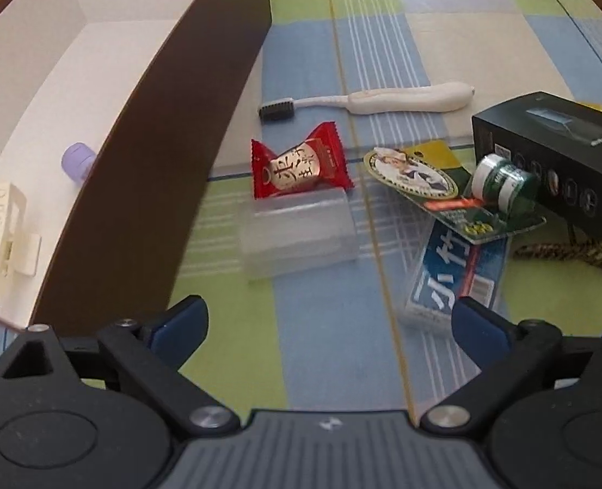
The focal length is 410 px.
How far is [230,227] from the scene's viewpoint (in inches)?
11.14

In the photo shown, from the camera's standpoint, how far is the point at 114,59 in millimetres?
362

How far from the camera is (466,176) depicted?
0.900 ft

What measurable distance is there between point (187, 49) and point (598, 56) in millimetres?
432

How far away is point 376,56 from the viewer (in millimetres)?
339

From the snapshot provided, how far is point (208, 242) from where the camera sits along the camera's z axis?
27.9cm

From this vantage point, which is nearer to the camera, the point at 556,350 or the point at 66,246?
the point at 556,350

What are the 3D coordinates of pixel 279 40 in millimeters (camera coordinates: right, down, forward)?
(-23, -196, 356)

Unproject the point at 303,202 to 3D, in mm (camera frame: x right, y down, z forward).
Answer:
(2, -28, 267)

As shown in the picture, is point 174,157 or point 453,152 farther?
point 453,152

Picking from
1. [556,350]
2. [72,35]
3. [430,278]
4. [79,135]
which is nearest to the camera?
[556,350]

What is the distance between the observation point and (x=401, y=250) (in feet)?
0.87

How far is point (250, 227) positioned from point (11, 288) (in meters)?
0.21

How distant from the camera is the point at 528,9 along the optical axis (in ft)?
1.19

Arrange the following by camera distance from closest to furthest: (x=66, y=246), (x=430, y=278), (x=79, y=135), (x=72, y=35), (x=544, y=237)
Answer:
(x=66, y=246), (x=430, y=278), (x=544, y=237), (x=79, y=135), (x=72, y=35)

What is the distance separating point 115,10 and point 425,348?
1.513 feet

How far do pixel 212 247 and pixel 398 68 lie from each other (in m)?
0.22

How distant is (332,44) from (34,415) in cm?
37.3

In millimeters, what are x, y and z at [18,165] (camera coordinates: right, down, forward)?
(-276, -67, 317)

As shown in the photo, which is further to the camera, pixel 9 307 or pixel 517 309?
pixel 9 307

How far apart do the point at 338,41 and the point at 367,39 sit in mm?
28

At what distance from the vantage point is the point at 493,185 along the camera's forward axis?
22.4cm

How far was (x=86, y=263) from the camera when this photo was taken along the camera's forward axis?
165 mm
